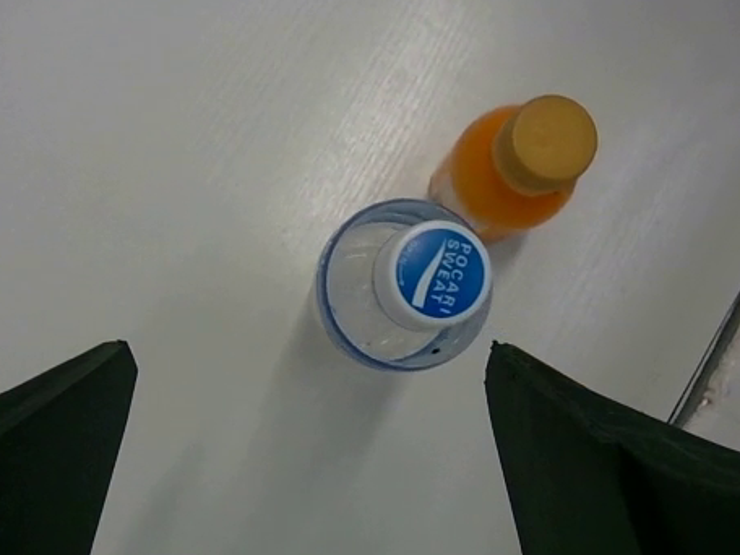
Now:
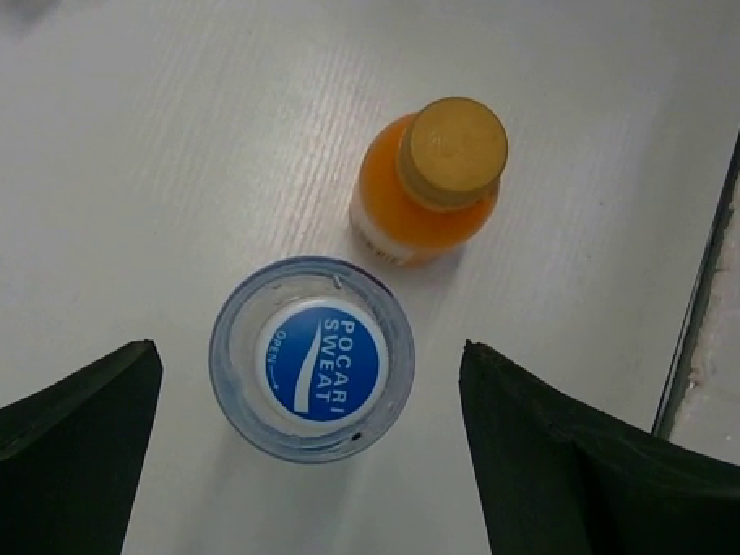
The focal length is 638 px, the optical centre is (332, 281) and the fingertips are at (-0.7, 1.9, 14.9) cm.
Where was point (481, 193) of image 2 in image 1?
[560, 185]
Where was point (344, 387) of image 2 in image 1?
[454, 294]
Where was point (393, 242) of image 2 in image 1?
[470, 214]
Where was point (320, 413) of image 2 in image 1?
[431, 309]
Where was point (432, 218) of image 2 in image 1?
[513, 199]
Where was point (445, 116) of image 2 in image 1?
[549, 110]
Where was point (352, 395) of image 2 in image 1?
[459, 301]
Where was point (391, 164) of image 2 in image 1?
[488, 143]
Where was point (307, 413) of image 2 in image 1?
[422, 306]
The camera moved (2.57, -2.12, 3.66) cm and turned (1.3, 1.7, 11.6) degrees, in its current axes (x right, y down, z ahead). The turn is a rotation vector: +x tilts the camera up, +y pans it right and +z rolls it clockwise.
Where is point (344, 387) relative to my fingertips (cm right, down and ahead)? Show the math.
Same point in image 1: (454, 294)
Lens distortion: small
Without the rotation = (454, 294) rotated by (-1.3, -1.7, -11.6) degrees = (436, 286)
Parallax in y = 286 - 387 = -101 px
Pixels from centre = 286 - 281 = 5 px
Depth = (focal length * move down - pixels from centre * move ahead) / parallax = (638 * (-2.12) - 5 * 3.66) / (-101) = (-1352.56 - 18.3) / (-101) = -1370.86 / (-101) = 13.6 cm
Right of the camera = (x - centre x) * depth / focal length = (344 - 332) * 13.6 / 638 = 0.3 cm
Down from the camera = (y - centre y) * depth / focal length = (387 - 281) * 13.6 / 638 = 2.3 cm
Offset = (right, down, depth) - fingertips = (0.3, 2.3, 13.6) - (-0.7, 1.9, 14.9) = (1.0, 0.4, -1.3) cm
Between the fingers? yes
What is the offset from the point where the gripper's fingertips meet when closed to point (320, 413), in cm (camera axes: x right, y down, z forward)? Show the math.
Same point in image 1: (431, 309)
Lens distortion: small
Without the rotation = (431, 309) rotated by (-1.3, -1.7, -11.6) degrees = (417, 305)
Parallax in y = 305 - 413 = -108 px
Pixels from centre = 305 - 281 = 24 px
Depth = (focal length * move down - pixels from centre * move ahead) / parallax = (638 * (-2.12) - 24 * 3.66) / (-108) = (-1352.56 - 87.84) / (-108) = -1440.4 / (-108) = 13.3 cm
Right of the camera = (x - centre x) * depth / focal length = (320 - 332) * 13.3 / 638 = -0.3 cm
Down from the camera = (y - centre y) * depth / focal length = (413 - 281) * 13.3 / 638 = 2.8 cm
Offset = (right, down, depth) - fingertips = (-0.3, 2.8, 13.3) - (-0.7, 1.9, 14.9) = (0.4, 0.9, -1.6) cm
Between the fingers? yes
